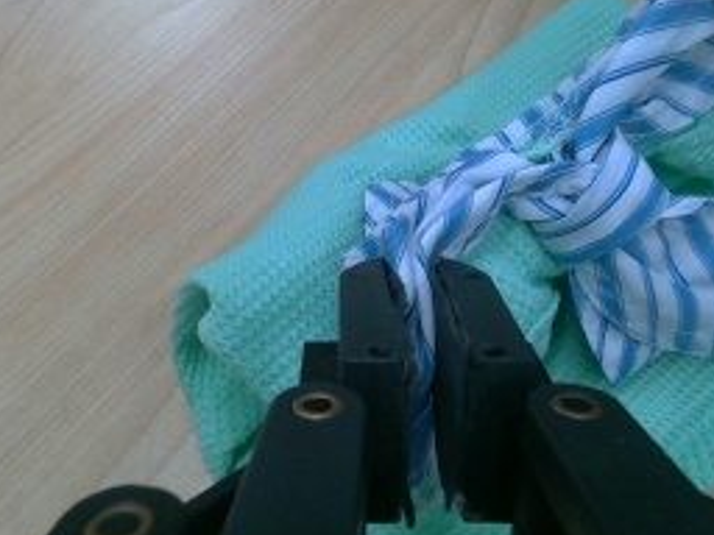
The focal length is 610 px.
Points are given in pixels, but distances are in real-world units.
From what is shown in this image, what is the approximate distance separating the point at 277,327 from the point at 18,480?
90mm

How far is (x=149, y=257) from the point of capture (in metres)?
0.176

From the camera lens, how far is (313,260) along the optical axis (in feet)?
0.397

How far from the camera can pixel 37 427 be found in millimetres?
156

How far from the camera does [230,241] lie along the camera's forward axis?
0.177 metres

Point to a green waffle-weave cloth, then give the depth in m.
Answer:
[313,305], 0.119 m

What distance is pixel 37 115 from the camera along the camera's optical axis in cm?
20.2

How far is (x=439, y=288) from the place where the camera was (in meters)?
0.092

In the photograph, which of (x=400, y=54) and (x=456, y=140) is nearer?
(x=456, y=140)

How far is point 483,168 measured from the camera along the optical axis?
0.334ft

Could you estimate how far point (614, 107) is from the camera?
0.106m

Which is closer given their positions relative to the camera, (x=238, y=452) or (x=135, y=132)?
(x=238, y=452)

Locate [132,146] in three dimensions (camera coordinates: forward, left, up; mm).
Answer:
(194, 72, 39)

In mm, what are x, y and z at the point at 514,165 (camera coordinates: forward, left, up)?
(102, -26, 17)

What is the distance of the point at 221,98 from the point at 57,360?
0.097m

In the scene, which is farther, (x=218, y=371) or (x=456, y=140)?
(x=456, y=140)

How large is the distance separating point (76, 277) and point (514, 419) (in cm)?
14.3

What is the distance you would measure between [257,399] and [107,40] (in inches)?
6.04
